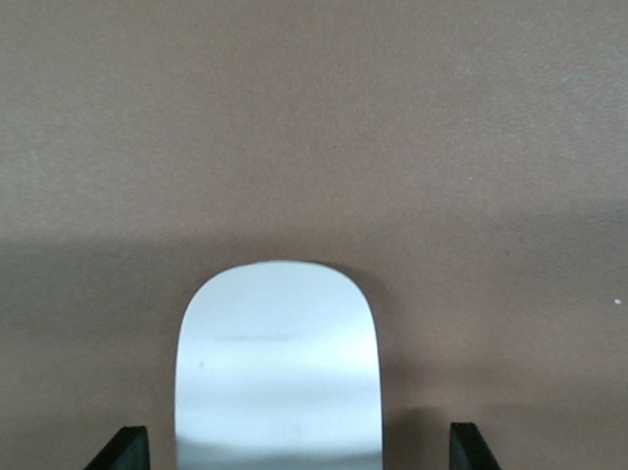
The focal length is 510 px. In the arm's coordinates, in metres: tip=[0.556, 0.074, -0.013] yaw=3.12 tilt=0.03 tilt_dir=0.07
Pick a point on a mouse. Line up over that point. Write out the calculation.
Mouse: at (280, 407)
Where the gripper would land: (301, 434)
Gap right in the picture ≈ -0.003 m
Gap up in the picture ≈ 0.020 m
Picture right, in the arm's axes = (cos(yaw), sin(yaw)) = (cos(3.12), sin(3.12)) = (-1.000, 0.022)
Picture up, in the arm's axes = (-sin(yaw), cos(yaw)) = (-0.022, -1.000)
Move = gap right × picture right + gap up × picture up = -0.003 × (-1.000, 0.022) + 0.020 × (-0.022, -1.000) = (0.003, -0.020) m
Goal = tip + move = (0.556, 0.074) + (0.003, -0.020) = (0.559, 0.054) m
Length of the move = √(0.003² + (-0.020)²) = 0.02022 m
Lined up before the move (within 0.02 m)? 0.02022 ≥ 0.02, so no
